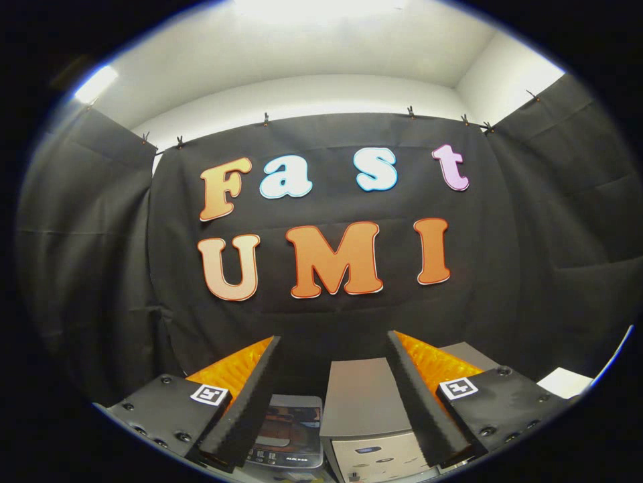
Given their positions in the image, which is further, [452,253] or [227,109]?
[227,109]

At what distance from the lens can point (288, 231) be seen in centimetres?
72.3

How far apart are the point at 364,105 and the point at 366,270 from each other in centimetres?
102.8

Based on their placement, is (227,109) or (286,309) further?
(227,109)

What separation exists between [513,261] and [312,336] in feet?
3.101

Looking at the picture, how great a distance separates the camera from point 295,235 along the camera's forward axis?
2.351 feet

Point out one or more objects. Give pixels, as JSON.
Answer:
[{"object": "small grey box-shaped appliance", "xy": [368, 402]}, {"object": "dark window", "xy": [289, 423]}]

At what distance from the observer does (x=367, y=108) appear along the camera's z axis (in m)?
0.958

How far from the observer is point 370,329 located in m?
0.655

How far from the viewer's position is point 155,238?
734 mm

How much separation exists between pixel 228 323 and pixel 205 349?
0.623ft

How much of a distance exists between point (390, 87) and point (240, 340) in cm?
180.7

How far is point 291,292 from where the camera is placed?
2.245 ft

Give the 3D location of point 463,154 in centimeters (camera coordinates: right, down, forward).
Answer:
(68.1, -49.3, 79.8)

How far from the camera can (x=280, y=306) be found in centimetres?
67.7

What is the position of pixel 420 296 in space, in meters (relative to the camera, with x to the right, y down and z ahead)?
(0.344, 0.221, 0.672)

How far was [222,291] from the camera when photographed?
2.262 feet
